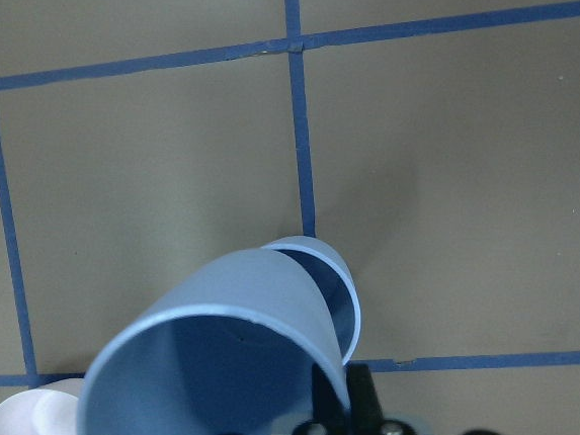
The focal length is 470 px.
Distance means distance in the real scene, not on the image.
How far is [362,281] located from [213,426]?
0.609 ft

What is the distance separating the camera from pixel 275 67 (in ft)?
1.109

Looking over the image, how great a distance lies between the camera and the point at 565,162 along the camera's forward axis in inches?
12.36

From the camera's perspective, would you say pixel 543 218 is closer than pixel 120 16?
Yes

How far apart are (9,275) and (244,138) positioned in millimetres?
225

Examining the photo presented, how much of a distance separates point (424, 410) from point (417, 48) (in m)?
0.261

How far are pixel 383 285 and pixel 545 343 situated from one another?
0.121 m

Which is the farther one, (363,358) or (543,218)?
(363,358)

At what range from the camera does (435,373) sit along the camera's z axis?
34.2 cm

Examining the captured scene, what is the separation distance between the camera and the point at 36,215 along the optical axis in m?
0.379

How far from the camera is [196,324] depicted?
0.215m

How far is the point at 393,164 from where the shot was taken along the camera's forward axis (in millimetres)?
332

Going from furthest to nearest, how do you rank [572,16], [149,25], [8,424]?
[8,424] → [149,25] → [572,16]

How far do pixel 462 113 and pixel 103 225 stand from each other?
27.9cm

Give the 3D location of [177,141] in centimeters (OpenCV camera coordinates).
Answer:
(-8.4, -5.7, 35.5)

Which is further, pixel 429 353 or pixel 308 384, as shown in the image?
pixel 429 353

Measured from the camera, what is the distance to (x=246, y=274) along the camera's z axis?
6.29 inches

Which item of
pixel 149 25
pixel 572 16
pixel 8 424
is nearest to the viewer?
pixel 572 16

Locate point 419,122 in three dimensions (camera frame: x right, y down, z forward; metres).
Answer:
(0.090, -0.066, 0.326)

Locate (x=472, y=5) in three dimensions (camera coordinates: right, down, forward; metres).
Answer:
(0.122, -0.143, 0.314)

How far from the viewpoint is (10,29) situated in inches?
14.41

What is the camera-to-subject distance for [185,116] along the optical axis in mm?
352

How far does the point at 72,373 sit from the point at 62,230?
0.389 feet
